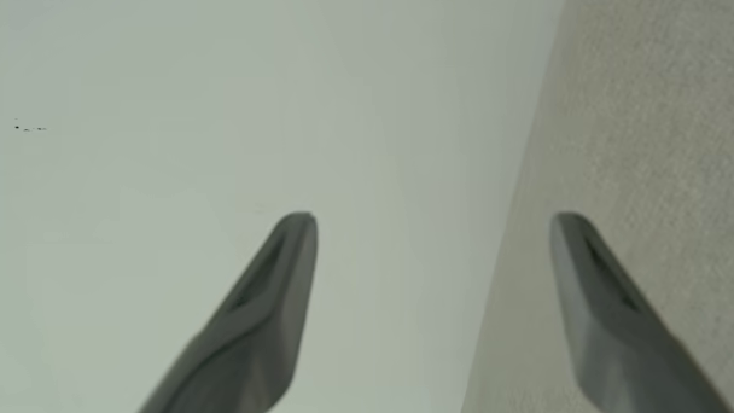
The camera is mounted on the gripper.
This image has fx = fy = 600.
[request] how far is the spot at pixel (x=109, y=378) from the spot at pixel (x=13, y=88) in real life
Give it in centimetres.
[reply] I'd say 44.4 cm.
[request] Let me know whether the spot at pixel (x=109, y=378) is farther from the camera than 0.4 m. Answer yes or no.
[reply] Yes
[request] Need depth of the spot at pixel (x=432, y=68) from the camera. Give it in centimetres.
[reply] Roughly 62.3 cm from the viewpoint.
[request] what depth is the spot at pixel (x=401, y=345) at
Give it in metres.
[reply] Roughly 0.851 m from the viewpoint.
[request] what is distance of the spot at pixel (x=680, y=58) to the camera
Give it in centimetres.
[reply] 20.4 cm, roughly.
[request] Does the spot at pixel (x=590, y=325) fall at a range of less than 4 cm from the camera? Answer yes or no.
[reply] No
